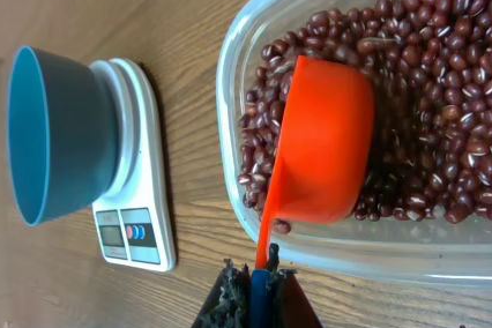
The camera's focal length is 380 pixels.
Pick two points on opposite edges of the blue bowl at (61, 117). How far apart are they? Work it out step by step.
Real size ≈ 13.8 cm
Edges: (59, 55), (65, 213)
Size in the image = √((65 - 59)² + (213 - 55)²) = 158 px
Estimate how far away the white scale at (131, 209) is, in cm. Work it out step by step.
Real size ≈ 21.1 cm
Edges: (113, 59), (138, 267)
Size in the image = √((138 - 113)² + (267 - 59)²) = 209 px
Distance from the camera = focal length × real size / size in the image = 380 × 21.1 / 209 = 38.4 cm
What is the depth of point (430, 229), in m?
0.147
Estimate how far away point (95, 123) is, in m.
0.321
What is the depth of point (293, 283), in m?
0.082
